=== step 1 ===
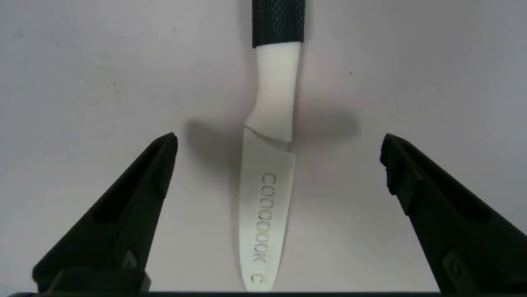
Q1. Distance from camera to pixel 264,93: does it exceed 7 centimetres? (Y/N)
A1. Y

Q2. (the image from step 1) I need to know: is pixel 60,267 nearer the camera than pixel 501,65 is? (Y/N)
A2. Y

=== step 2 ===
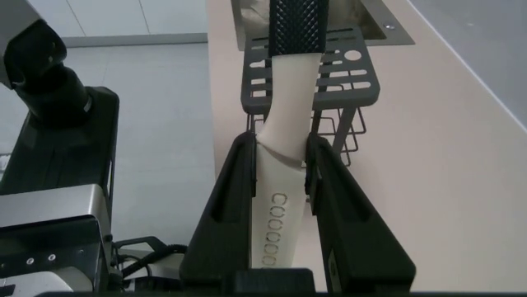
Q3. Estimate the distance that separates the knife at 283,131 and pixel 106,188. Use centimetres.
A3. 39.5 centimetres

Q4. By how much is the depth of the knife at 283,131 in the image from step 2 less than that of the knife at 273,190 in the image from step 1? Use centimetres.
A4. 2.4 centimetres

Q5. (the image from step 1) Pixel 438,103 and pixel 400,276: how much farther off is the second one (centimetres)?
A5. 3.8 centimetres

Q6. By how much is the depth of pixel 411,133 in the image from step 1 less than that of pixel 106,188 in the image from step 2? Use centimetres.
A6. 27.6 centimetres

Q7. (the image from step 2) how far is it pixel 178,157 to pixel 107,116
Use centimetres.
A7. 78.4 centimetres

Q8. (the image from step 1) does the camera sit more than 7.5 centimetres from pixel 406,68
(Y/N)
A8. Y

